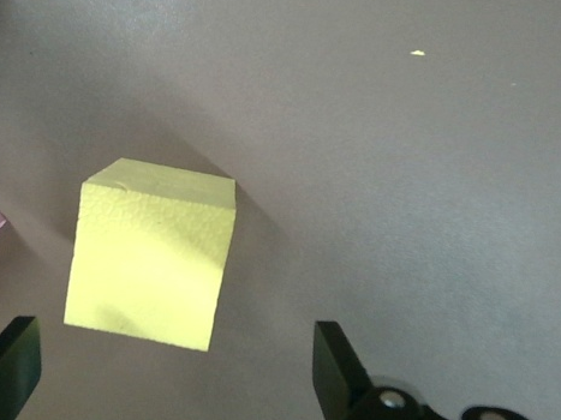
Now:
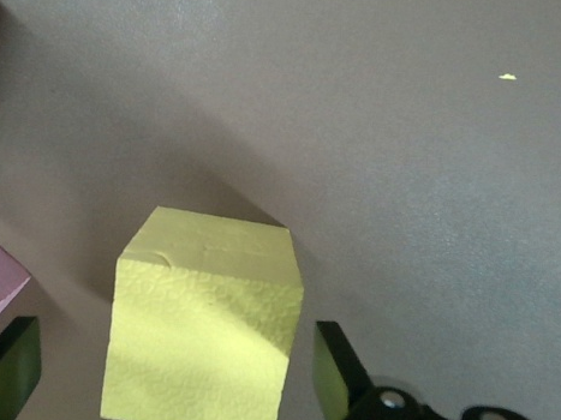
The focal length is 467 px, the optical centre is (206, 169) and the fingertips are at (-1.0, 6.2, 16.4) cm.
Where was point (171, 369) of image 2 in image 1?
[124, 280]
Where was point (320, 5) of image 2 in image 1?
out of view
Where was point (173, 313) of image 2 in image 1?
[128, 231]
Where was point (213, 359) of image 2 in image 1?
[160, 271]
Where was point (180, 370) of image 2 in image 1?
[132, 281]
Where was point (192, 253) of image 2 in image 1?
[147, 185]
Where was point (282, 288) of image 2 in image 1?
[218, 210]
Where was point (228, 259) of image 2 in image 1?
[177, 191]
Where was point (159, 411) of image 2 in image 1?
[114, 317]
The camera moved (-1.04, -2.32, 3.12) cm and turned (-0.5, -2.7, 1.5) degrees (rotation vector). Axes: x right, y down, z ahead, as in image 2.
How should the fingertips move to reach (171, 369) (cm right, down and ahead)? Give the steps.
Same point in image 1: (124, 280)
Lens distortion: small
Corrected for the turn = (124, 280) rotated by (0.5, 2.7, -1.5) degrees = (150, 277)
Parallax in y = 277 - 369 = -92 px
Pixels from centre = 277 - 169 = 108 px
Depth = (focal length · move down - pixels from centre · move ahead) / parallax = (467 · (-2.32) - 108 · 3.12) / (-92) = (-1083.44 - 336.96) / (-92) = -1420.4 / (-92) = 15.4 cm
Right of the camera = (x - centre x) · depth / focal length = (171 - 206) · 15.4 / 467 = -1.2 cm
Down from the camera = (y - centre y) · depth / focal length = (369 - 169) · 15.4 / 467 = 6.6 cm
Offset = (right, down, depth) - fingertips = (-1.2, 6.6, 15.4) - (-1.0, 6.2, 16.4) = (-0.2, 0.4, -1.0) cm
Would the fingertips close on that exact spot? yes
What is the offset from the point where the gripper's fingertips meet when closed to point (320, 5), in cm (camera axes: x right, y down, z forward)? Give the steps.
Same point in image 1: out of view, so can't triangulate
Estimated depth ≈ 18.7 cm
Right of the camera = (x - centre x) · depth / focal length = (320 - 206) · 18.7 / 467 = 4.6 cm
Down from the camera = (y - centre y) · depth / focal length = (5 - 169) · 18.7 / 467 = -6.6 cm
Offset = (right, down, depth) - fingertips = (4.6, -6.6, 18.7) - (-1.0, 6.2, 16.4) = (5.6, -12.8, 2.3) cm
Would the fingertips close on that exact spot? no
